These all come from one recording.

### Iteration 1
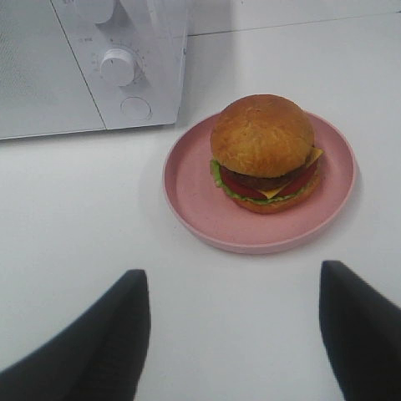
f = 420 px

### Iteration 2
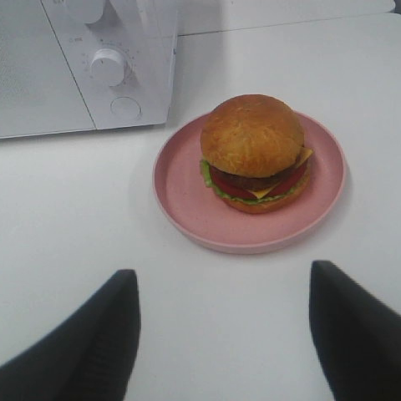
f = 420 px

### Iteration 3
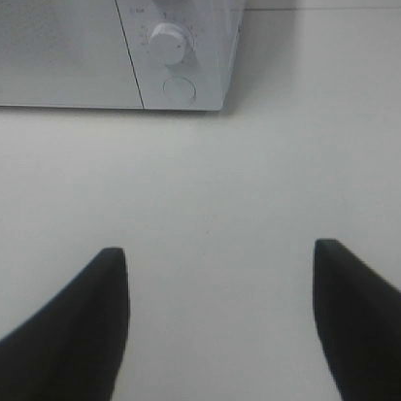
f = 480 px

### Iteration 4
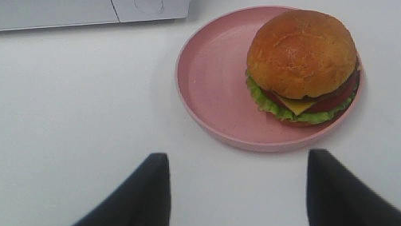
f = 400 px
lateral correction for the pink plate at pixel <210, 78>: 2.2 cm to the left.
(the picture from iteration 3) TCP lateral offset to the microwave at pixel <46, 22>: 15.7 cm to the left.
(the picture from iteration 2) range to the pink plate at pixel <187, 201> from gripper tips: 34.0 cm.
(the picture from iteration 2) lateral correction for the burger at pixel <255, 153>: Right.
